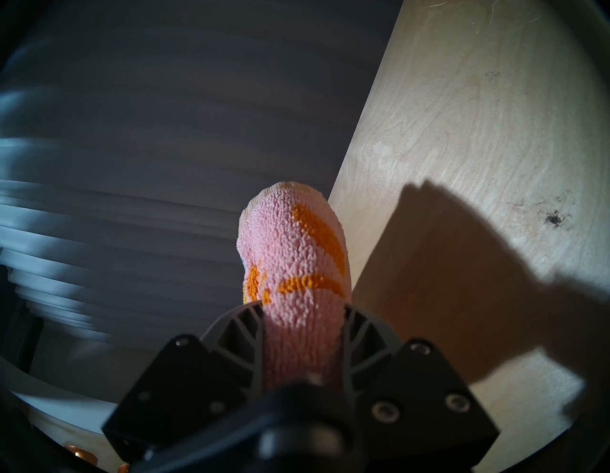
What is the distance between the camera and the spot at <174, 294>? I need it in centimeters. 139.0 centimeters
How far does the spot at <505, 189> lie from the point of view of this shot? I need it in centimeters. 12.0 centimeters
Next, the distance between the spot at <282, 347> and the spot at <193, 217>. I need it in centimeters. 107.2 centimeters
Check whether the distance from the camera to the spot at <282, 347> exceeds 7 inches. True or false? false
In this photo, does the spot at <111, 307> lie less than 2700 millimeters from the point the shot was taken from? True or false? true
